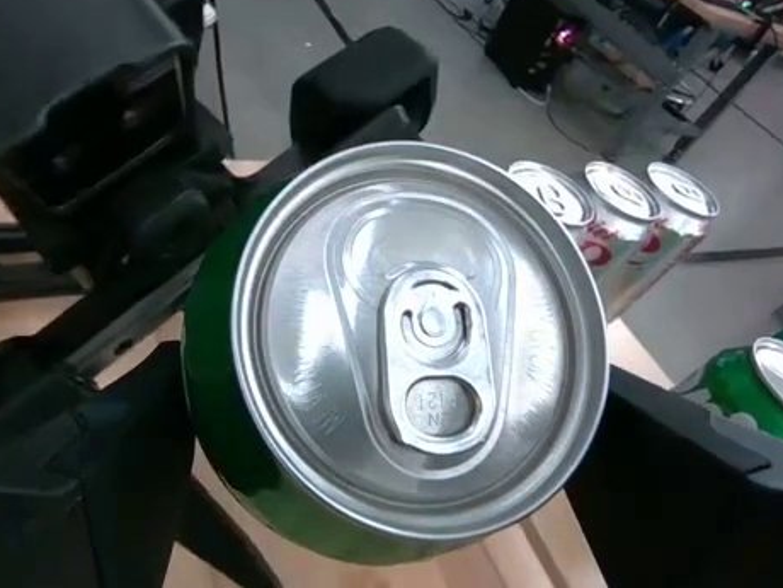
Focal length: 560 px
Compute the distance between the fingertips and the placed can @ (761, 382). No need to be exact. Use a full sentence.
Answer:
The placed can @ (761, 382) sits 252 mm from the gripper's fingertips.
How far in front of the end effector tip, along its axis, is the Coke can @ (625, 201)? No need to be exact. Use a full sentence.
Answer:
In the pointing direction, the distance still to close between the jaws and the Coke can @ (625, 201) is 240 mm.
Is the Coke can @ (625, 201) right of the gripper or left of it? Use a full sentence.
Answer:
With respect to the fingers, the Coke can @ (625, 201) is located on the right.
